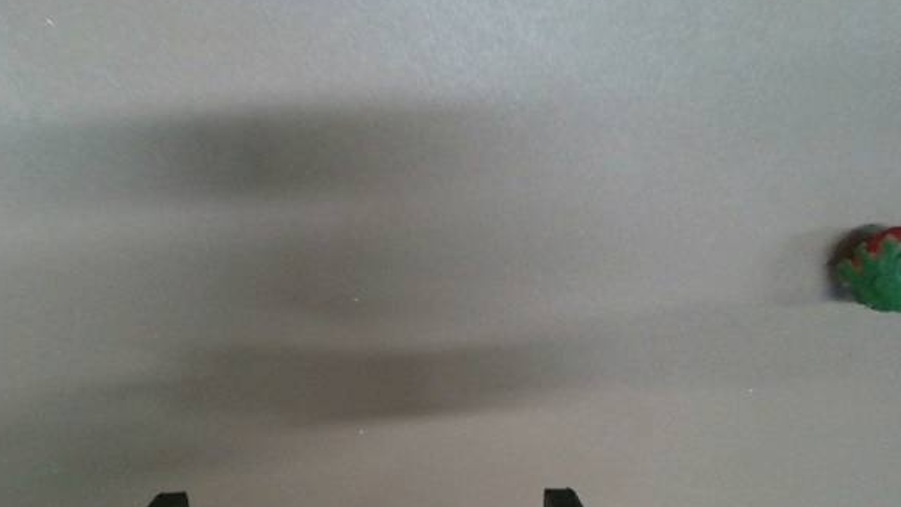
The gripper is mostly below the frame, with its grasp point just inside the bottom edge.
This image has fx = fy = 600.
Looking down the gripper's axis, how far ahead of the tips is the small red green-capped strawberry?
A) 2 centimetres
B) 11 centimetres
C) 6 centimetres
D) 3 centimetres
C) 6 centimetres

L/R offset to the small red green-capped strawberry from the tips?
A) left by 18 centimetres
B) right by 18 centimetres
B) right by 18 centimetres

